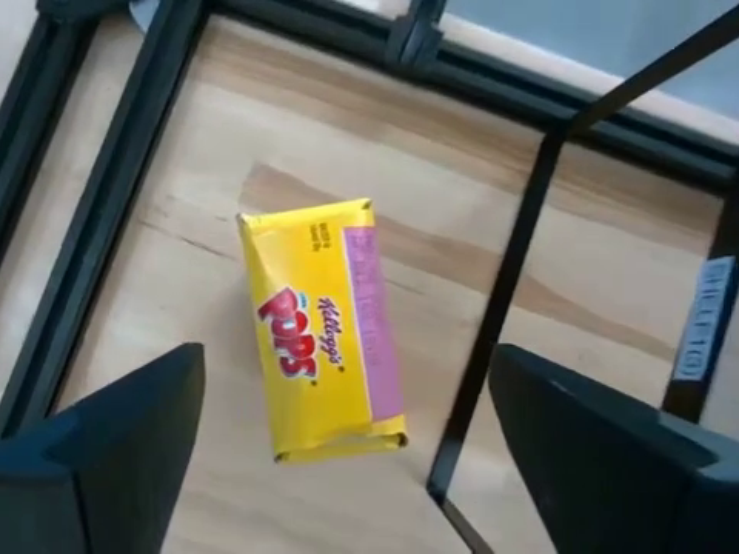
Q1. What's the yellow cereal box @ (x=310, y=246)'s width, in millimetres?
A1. 38 millimetres

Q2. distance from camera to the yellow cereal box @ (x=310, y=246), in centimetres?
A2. 14.5 centimetres

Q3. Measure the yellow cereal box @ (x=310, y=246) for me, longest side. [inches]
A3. 2.9 inches

